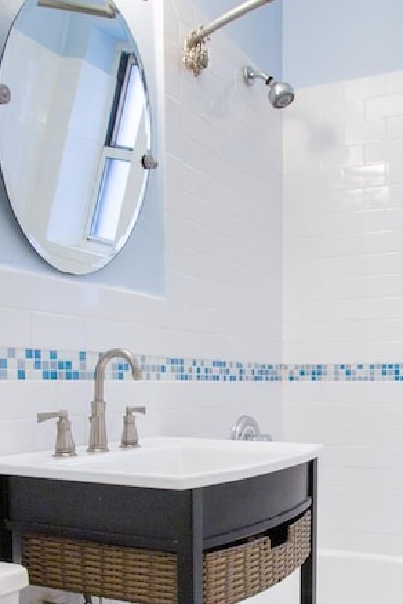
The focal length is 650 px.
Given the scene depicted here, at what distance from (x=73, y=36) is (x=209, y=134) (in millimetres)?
685

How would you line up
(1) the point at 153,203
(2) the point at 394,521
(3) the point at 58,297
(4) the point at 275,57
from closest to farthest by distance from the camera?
(3) the point at 58,297
(1) the point at 153,203
(2) the point at 394,521
(4) the point at 275,57

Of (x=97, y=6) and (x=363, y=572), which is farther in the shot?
(x=363, y=572)

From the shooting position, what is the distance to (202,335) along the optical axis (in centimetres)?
210

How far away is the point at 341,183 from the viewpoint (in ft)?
8.64

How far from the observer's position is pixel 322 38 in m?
2.74

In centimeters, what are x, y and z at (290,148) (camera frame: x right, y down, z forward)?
(37, -60, 276)

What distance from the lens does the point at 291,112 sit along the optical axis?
2.78 metres

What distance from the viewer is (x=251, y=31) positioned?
2584 millimetres

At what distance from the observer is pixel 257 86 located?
2.58 meters

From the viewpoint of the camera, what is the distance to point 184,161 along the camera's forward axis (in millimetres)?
2097

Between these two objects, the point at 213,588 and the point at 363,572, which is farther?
the point at 363,572

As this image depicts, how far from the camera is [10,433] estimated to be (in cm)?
137

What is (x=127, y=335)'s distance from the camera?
174cm

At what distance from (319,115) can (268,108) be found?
0.22m

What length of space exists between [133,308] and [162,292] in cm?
18

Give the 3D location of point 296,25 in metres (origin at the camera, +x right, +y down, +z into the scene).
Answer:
(0.39, -1.07, 2.80)

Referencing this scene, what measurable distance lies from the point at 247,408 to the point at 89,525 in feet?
4.15

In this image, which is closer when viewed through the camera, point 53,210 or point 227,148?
point 53,210

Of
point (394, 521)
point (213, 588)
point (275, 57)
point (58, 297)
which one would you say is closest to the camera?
point (213, 588)

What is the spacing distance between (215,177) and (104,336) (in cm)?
84

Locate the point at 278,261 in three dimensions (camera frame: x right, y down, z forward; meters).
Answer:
(0.32, -0.15, 2.69)

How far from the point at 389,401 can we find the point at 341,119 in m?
1.12
